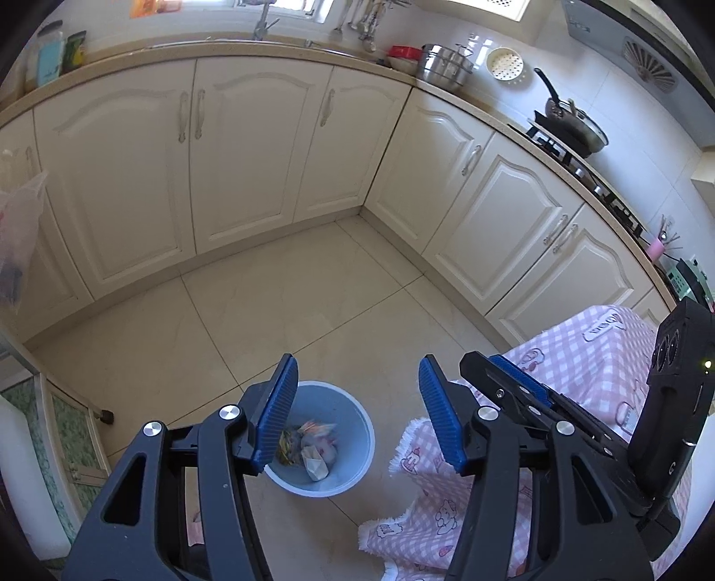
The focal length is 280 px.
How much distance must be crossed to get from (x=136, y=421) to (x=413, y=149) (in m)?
1.402

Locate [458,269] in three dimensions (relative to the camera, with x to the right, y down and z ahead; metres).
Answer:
(0.437, -0.092, 1.144)

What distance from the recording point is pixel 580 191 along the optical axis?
639mm

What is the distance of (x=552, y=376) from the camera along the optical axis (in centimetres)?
29.8

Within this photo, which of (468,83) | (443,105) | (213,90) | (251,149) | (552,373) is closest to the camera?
(552,373)

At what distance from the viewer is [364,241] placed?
1313 millimetres

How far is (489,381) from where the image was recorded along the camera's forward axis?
0.133 m

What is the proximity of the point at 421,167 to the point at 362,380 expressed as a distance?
2.856 ft

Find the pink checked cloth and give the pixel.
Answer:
(594, 358)

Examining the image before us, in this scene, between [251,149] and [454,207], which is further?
[454,207]

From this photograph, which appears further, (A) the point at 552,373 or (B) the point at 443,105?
(B) the point at 443,105

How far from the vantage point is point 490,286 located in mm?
1054

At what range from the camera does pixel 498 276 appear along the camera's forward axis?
1010 mm

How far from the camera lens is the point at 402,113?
99.9 cm

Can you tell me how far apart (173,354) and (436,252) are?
43.59 inches

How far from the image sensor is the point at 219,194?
2.468ft

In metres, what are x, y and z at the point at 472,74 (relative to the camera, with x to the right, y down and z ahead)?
(0.651, -1.222, 1.102)

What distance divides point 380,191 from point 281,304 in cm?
72.7

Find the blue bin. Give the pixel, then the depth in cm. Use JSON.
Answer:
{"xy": [352, 415], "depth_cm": 56.2}
